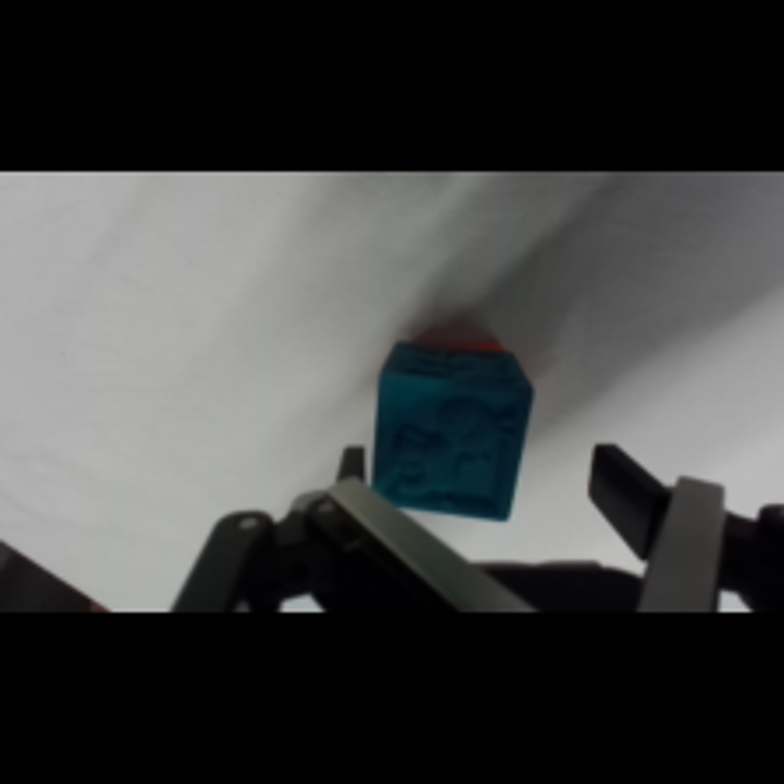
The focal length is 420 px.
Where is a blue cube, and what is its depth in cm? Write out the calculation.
Pixel: (449, 428)
Endpoints: (379, 419), (521, 438)
Size in the image = √((521 - 379)² + (438 - 419)²) = 143 px
Real size ≈ 5.5 cm
Distance from the camera = focal length × real size / size in the image = 420 × 5.5 / 143 = 16.2 cm
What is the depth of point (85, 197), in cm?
22.8
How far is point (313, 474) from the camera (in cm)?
28.2
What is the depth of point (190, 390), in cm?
26.5
